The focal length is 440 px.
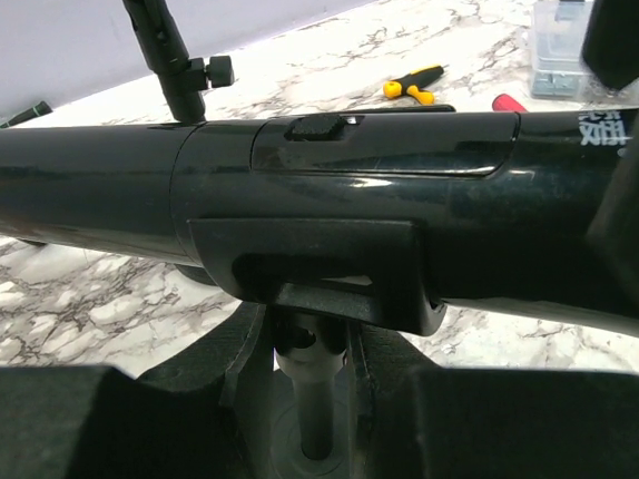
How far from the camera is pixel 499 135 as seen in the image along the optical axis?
67 millimetres

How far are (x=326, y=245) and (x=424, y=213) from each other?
1.7 centimetres

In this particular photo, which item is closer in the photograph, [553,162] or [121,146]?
[553,162]

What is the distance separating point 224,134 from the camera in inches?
3.49

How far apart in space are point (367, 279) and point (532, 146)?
0.109 ft

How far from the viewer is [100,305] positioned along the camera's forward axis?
0.34 metres

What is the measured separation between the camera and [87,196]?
102 millimetres

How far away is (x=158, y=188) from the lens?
0.09 meters

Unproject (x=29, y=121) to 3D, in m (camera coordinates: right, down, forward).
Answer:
(-0.350, -0.142, 0.531)

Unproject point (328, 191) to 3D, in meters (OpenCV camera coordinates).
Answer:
(0.002, -0.008, 0.075)

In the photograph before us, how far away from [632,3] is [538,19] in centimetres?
45.2

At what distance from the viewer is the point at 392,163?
71 millimetres

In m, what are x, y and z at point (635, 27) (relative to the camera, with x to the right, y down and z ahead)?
(0.072, -0.049, 0.096)

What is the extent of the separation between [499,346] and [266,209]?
247mm

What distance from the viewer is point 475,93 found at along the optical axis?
0.46m

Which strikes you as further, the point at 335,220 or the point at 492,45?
the point at 492,45

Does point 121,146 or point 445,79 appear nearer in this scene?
point 121,146

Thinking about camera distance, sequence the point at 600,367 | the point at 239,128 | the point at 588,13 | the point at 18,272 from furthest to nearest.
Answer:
the point at 588,13 → the point at 18,272 → the point at 600,367 → the point at 239,128

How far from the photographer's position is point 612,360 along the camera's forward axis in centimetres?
26.4

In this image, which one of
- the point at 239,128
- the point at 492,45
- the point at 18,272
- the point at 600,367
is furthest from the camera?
the point at 492,45

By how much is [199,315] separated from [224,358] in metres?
0.25

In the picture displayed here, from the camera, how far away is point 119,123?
0.51m

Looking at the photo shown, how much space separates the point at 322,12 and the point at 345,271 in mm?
646
